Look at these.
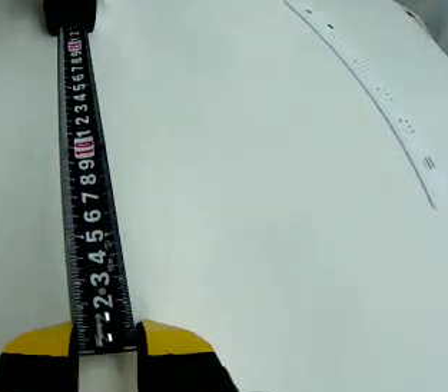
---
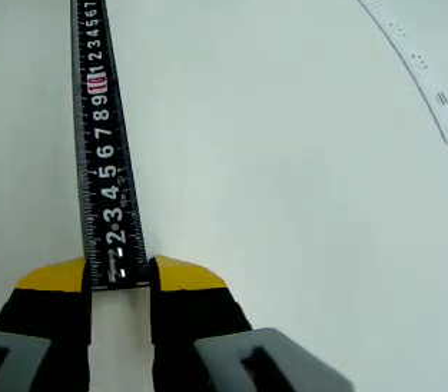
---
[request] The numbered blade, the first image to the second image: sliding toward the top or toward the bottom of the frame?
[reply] Toward the top.
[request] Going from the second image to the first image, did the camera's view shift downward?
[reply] No.
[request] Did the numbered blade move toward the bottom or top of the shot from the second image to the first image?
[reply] Bottom.
